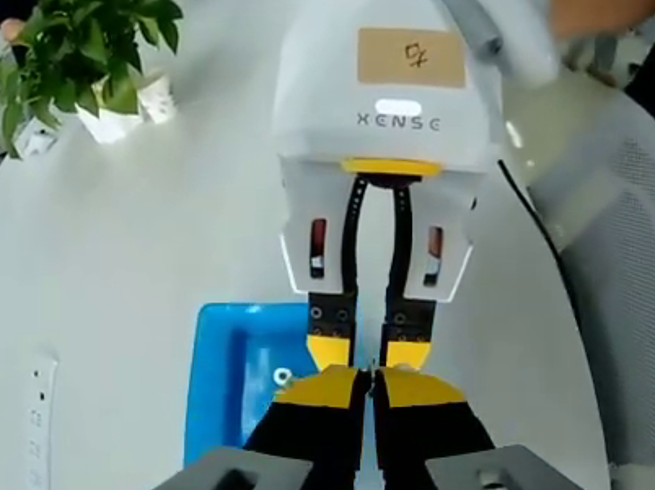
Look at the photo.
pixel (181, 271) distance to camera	13.8 inches
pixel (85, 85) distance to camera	14.2 inches
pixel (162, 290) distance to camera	13.5 inches
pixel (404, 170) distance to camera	3.3 inches
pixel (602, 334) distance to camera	9.9 inches
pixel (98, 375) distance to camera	11.5 inches
